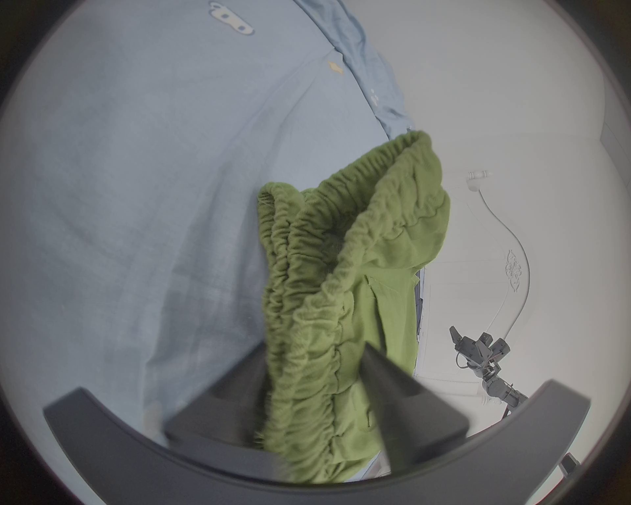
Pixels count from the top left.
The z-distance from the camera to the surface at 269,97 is 8.5 centimeters.
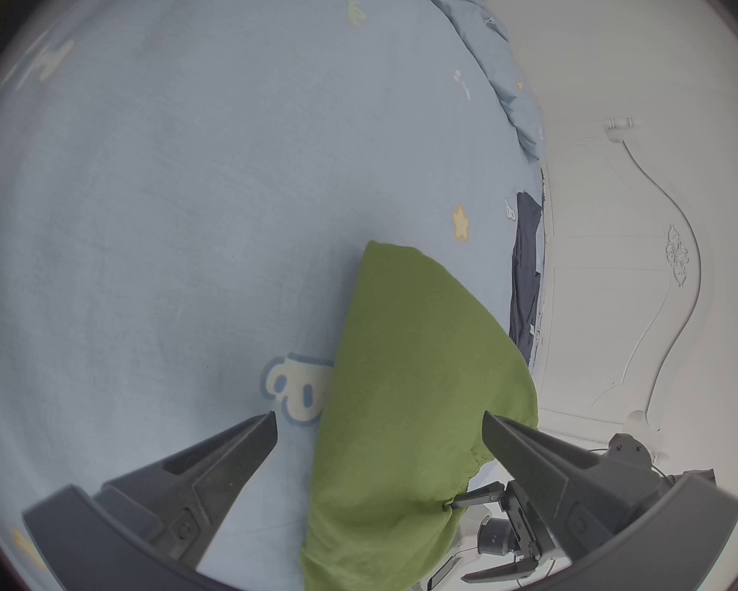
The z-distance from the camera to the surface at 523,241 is 40.8 centimeters.
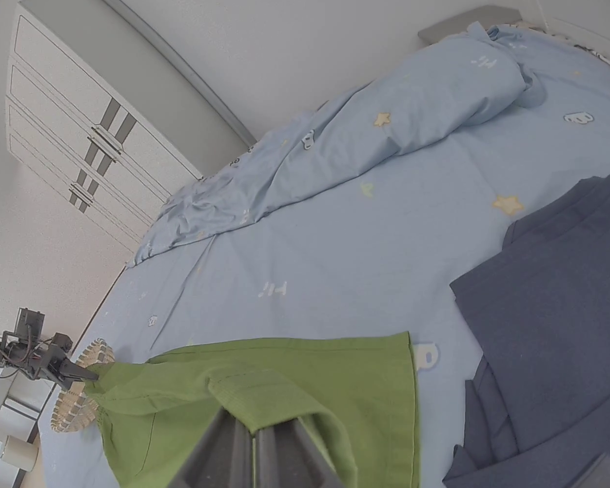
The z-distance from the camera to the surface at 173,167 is 126.6 centimeters.
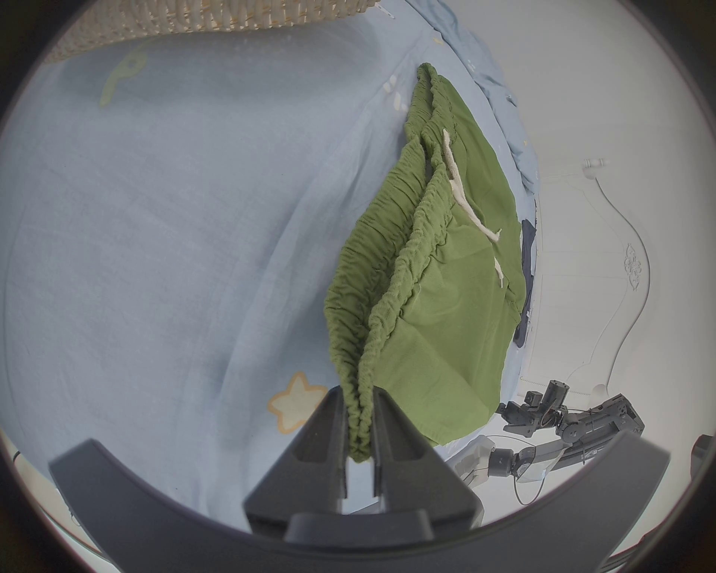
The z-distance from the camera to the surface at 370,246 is 9.9 centimeters.
